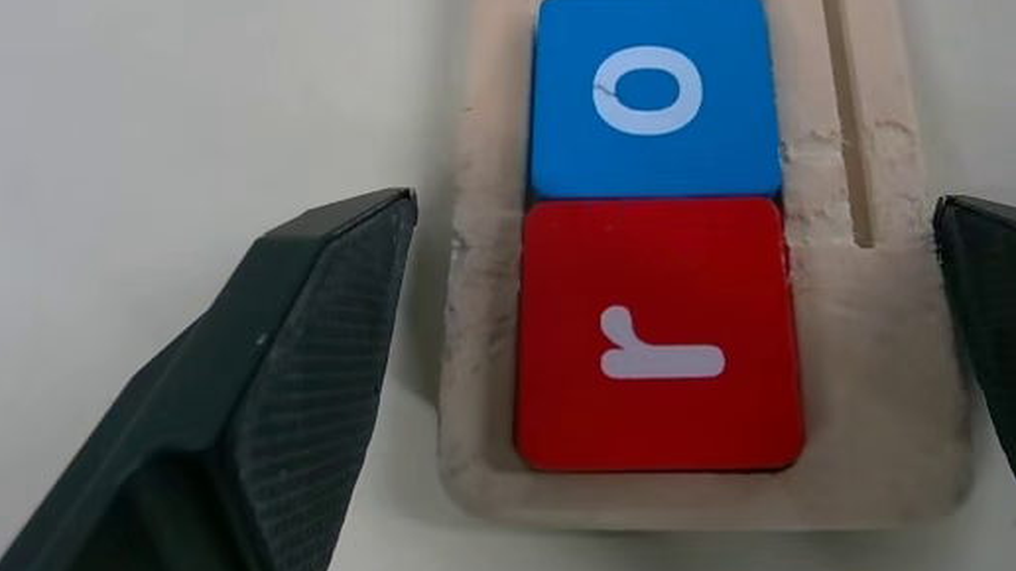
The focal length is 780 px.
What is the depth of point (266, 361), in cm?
6.2
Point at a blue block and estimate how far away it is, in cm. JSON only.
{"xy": [652, 99], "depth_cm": 9.6}
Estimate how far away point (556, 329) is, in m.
0.085
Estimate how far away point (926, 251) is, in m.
0.094
